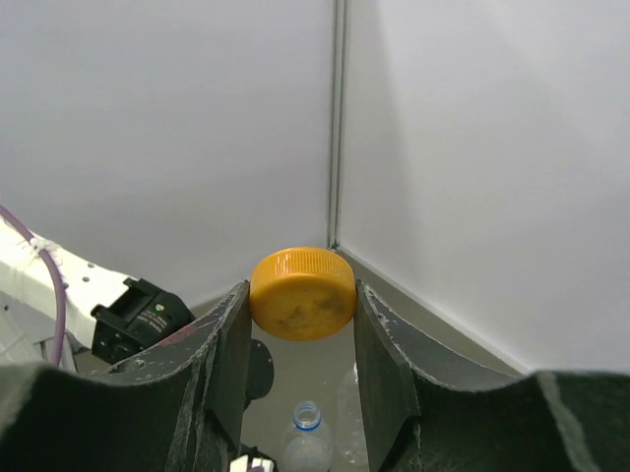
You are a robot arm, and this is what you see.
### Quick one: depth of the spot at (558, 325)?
27.8 inches

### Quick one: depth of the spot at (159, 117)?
29.8 inches

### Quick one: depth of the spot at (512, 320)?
30.8 inches

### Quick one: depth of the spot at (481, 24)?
26.0 inches

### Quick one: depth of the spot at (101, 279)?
15.2 inches

